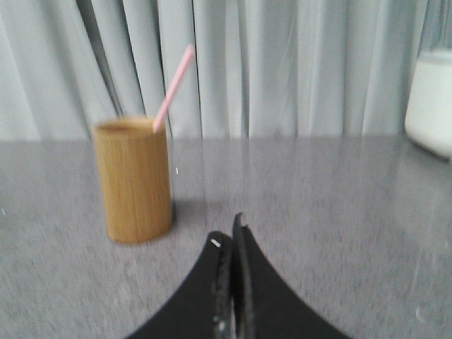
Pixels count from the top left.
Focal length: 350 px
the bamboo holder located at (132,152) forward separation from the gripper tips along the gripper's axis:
253 millimeters
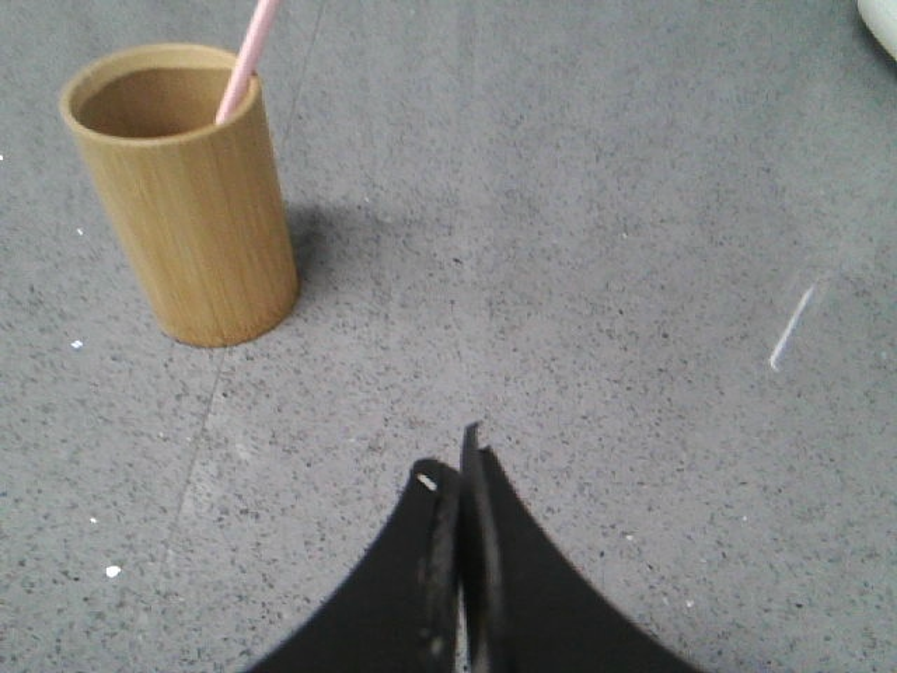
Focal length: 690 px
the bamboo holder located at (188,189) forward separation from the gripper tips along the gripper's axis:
194 millimeters
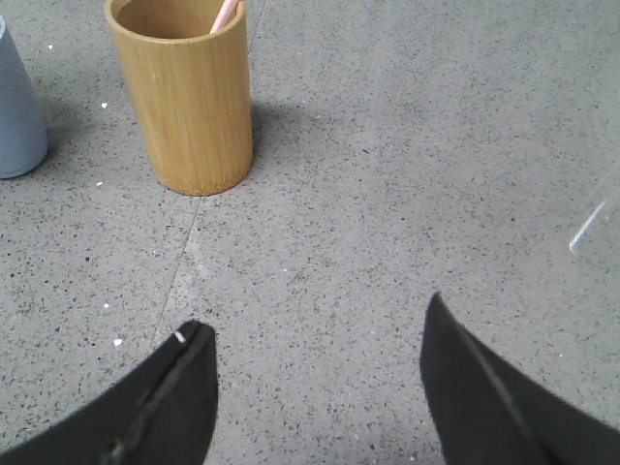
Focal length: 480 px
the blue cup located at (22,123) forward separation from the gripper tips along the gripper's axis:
242 millimeters
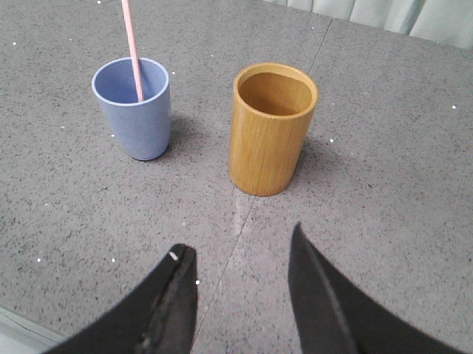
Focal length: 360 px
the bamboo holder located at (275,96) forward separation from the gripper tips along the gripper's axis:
300 millimeters
